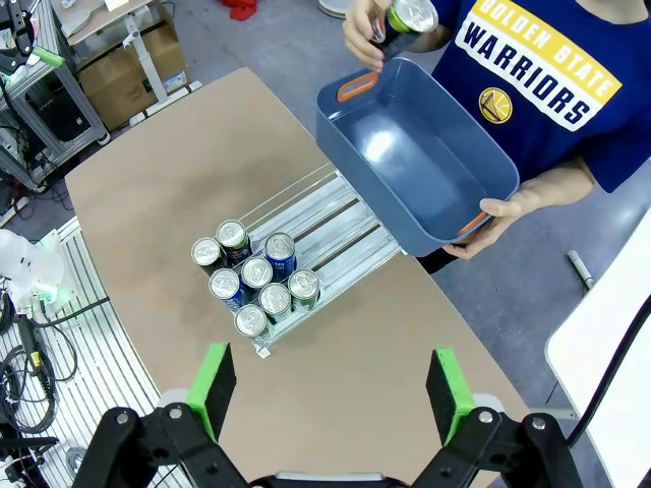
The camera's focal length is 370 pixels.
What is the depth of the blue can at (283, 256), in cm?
63.4
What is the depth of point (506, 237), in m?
1.787
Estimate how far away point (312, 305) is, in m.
0.657
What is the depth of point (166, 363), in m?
0.670
